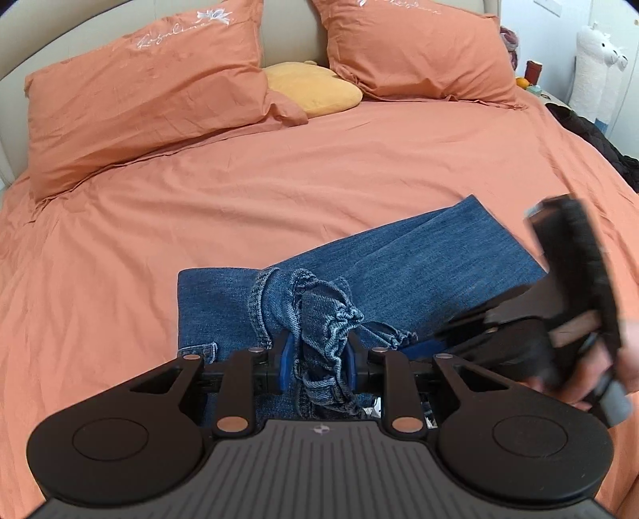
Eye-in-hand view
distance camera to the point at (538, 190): 43.4 centimetres
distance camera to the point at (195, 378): 8.2 centimetres
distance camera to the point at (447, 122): 57.3 centimetres
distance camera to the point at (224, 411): 6.5 centimetres
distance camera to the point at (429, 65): 59.1 centimetres
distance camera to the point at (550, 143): 53.4 centimetres
